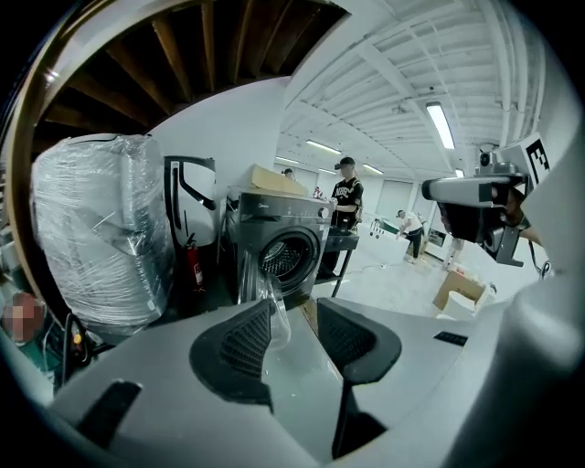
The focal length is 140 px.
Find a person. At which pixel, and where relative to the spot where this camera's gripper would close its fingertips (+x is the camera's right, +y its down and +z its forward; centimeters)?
[345,197], offset (58.0, -45.6, 138.8)

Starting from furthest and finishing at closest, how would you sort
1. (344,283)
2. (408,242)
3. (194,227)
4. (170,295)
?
(408,242)
(344,283)
(194,227)
(170,295)

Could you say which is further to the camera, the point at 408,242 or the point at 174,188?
the point at 408,242

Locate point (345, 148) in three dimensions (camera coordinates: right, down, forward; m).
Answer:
(1.675, -2.707, 3.863)

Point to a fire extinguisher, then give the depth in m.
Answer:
[194, 265], 0.850 m

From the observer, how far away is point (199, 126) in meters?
1.14

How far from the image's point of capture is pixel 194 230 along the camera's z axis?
1100 millimetres

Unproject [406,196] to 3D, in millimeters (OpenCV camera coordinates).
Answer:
(4525, -1490, 4555)

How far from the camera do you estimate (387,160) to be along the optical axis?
12.351 feet

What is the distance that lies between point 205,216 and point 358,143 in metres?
4.12

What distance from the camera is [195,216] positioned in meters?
1.07

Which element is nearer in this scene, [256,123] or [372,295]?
[256,123]

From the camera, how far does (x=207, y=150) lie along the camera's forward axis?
1.28 m

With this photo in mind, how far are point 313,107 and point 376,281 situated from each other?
3412 millimetres

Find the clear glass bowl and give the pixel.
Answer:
[281,325]

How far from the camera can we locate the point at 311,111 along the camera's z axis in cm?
215.9

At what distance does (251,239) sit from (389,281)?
2556 millimetres

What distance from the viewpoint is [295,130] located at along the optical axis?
3.35 metres

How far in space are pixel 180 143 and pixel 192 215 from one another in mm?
904

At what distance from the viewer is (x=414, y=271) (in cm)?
261.4
